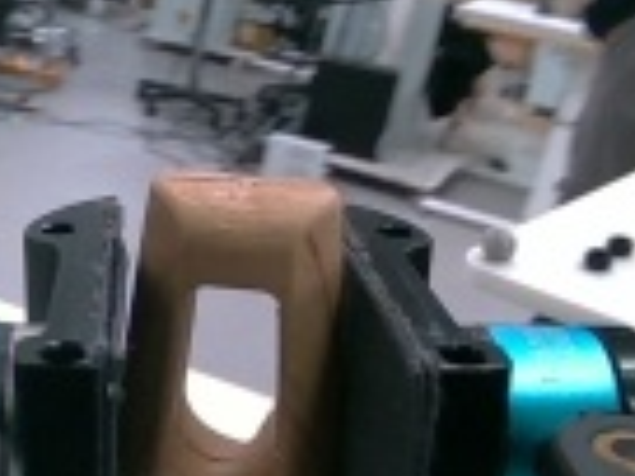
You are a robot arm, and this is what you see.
Prompt: how far away is the spot at (86, 175) from the camera in this shot
(Unit: mm) Return JSON.
Response: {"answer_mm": 3037}

Prompt: how far away is the spot at (487, 431) from the camera in this shot
(Unit: mm) Return JSON.
Response: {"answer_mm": 81}

Prompt: how far away is the spot at (91, 114) from the camera in this shot
(Unit: mm) Return JSON.
Response: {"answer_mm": 3748}

Prompt: how far away is the spot at (389, 361) from the camera in this shot
(Unit: mm) Return JSON.
Response: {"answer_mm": 85}

Prompt: how far away is the spot at (613, 403) from the camera in this shot
(Unit: mm) Return JSON.
Response: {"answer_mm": 85}

Prompt: how far away is the spot at (352, 30) from the camera in this shot
(Unit: mm) Return JSON.
Response: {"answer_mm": 3771}

Prompt: Camera distance of the spot at (291, 240)? (Unit: mm) Return JSON.
Response: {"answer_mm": 95}

Prompt: Please compute the straight-line distance between the spot at (352, 30) and the spot at (91, 114). (Unit: mm) Return JSON.
Response: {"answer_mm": 1008}

